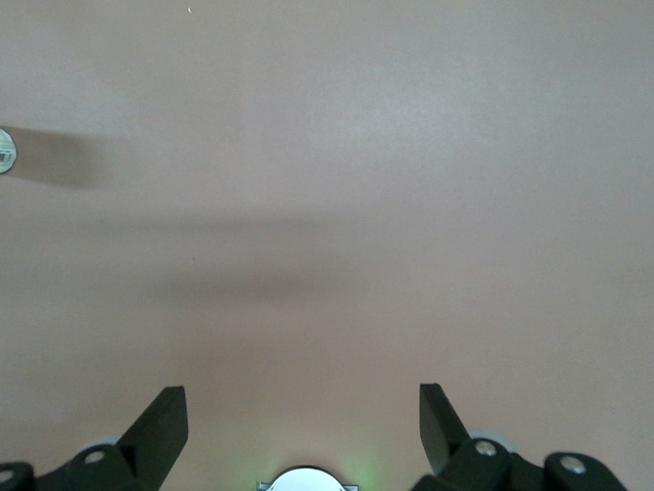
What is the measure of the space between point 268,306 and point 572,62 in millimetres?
582

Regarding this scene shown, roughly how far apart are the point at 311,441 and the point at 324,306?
0.260 metres

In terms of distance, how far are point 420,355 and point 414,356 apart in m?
0.010

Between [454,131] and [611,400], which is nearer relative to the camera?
[454,131]

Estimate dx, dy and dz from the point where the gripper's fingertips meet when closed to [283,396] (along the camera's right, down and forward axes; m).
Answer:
(-0.069, 0.200, 0.524)

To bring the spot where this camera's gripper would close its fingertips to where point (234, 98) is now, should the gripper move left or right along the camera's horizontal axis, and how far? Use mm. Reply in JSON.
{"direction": "left", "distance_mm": 129}

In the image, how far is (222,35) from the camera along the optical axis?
561 millimetres

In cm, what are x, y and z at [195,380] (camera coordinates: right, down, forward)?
(-23.2, 23.1, 68.5)

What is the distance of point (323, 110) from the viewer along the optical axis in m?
0.581

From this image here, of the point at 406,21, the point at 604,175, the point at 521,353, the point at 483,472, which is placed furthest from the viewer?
the point at 521,353

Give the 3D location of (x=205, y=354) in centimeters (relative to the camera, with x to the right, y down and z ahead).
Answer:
(-21.1, 18.3, 67.4)

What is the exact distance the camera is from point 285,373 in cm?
67.9

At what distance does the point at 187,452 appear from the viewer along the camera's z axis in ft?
2.357

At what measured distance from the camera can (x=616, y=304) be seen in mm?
636

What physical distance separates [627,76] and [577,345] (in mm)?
418

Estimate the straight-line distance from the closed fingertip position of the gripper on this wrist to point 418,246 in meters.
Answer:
0.488

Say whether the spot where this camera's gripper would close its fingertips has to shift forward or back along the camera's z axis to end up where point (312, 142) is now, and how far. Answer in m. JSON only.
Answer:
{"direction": "forward", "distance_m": 0.428}

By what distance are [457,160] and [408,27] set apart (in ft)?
0.658

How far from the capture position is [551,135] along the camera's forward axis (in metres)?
0.581

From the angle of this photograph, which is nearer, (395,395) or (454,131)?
(454,131)

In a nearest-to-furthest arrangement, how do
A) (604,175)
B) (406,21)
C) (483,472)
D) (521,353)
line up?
1. (483,472)
2. (406,21)
3. (604,175)
4. (521,353)

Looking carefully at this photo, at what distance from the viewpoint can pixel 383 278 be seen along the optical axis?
2.089 ft

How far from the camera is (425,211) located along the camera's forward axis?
611mm

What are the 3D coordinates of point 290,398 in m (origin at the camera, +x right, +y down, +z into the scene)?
(-0.067, 0.264, 0.689)

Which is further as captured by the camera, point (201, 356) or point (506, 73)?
point (201, 356)

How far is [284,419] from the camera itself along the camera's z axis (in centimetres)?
69.9

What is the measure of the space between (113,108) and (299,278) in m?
0.380
